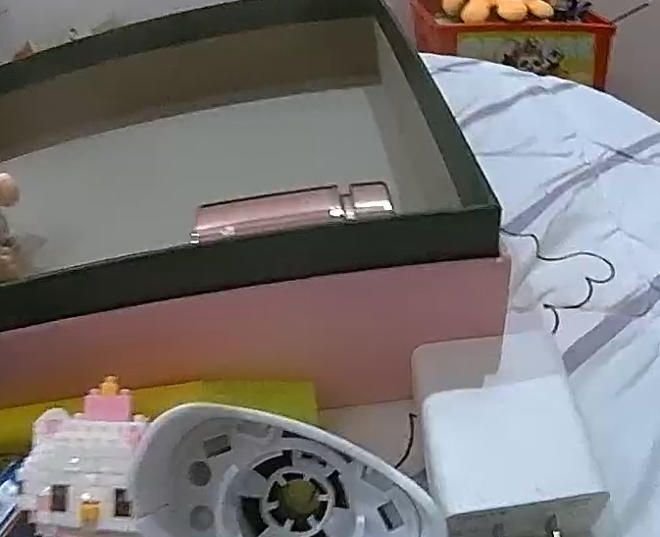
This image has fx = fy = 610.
Query: From the viewpoint of this shot, is the point at (657, 377) under 7 cm away? True or false?
Result: false
Query: distance from camera to the white charger block at (505, 441)?
Result: ~12.9 cm
Query: Estimate how far from the lens the point at (389, 493) is.
Result: ~10.3 cm
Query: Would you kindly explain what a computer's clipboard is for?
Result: It temporarily holds copied or cut content so that it can be pasted elsewhere.
Query: What's the range from the camera to the spot at (294, 510)?
Result: ~11.0 cm
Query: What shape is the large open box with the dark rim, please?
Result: It is rectangular with straight sides.
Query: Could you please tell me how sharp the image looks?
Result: Slightly soft and grainy.
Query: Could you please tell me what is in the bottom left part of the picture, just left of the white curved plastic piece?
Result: It is a white and pink animal figure made of small building bricks, with a crown on its head.
